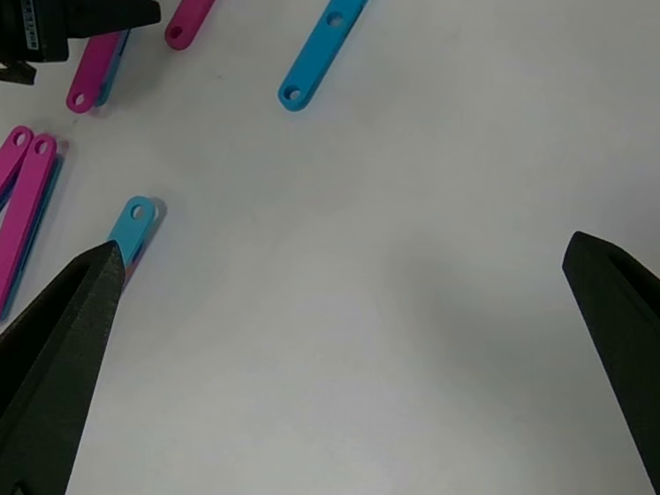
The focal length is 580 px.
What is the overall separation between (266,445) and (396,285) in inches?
4.21

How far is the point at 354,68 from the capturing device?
1.113 ft

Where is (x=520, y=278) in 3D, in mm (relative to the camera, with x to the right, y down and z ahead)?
(93, 16, 286)

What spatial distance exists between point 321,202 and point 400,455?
0.139 meters

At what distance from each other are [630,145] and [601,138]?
1.4 cm

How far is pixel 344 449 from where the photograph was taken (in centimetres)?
28.3

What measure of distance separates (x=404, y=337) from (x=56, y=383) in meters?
0.220

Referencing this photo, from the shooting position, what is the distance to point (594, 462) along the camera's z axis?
257 mm

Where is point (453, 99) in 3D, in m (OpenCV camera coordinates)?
(0.066, -0.080, 0.320)

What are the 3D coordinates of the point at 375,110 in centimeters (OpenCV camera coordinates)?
(2.5, -7.7, 32.9)

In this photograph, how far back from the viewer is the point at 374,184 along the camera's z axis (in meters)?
0.317

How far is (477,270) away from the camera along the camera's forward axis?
29.2 cm

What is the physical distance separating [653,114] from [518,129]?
6.3cm

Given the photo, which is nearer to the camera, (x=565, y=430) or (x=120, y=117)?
(x=565, y=430)

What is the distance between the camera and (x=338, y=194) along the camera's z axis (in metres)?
0.321

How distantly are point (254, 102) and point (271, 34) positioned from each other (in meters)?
0.046

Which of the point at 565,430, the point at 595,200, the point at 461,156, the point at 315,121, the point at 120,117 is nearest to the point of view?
the point at 565,430

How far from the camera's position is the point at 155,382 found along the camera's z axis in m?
0.316

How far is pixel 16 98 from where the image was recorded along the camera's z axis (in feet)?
1.301

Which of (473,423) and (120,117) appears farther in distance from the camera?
(120,117)

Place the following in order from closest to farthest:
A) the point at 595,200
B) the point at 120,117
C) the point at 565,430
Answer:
the point at 565,430
the point at 595,200
the point at 120,117

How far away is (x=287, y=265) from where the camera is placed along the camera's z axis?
0.316m

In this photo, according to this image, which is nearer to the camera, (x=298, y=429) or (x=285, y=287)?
(x=298, y=429)
